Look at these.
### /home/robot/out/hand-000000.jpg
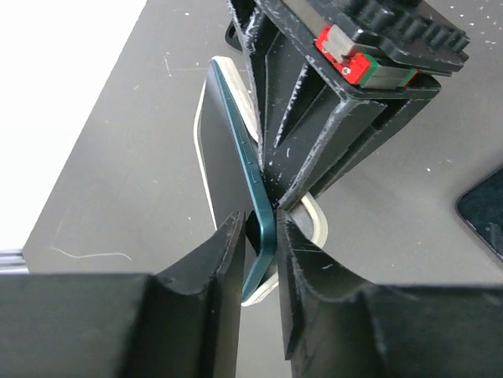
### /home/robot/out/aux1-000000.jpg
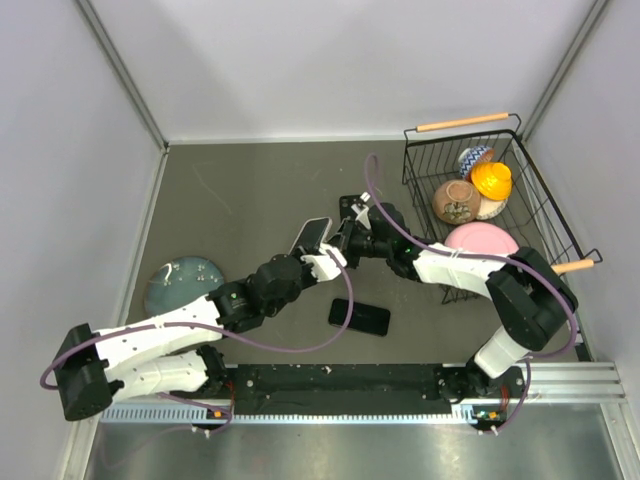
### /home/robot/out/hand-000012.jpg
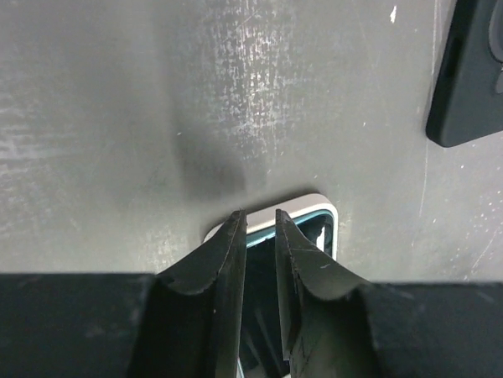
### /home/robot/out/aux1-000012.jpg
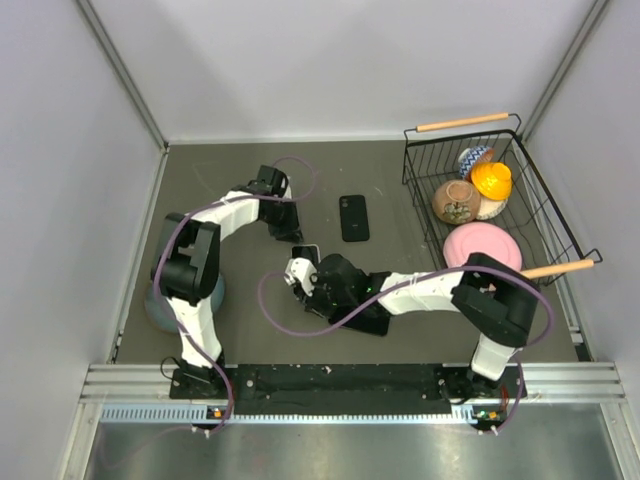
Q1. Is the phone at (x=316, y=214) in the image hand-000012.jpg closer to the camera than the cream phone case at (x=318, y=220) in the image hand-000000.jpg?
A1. no

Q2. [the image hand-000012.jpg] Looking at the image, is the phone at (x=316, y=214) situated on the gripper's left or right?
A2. right

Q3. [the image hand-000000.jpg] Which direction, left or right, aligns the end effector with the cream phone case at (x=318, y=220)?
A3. right

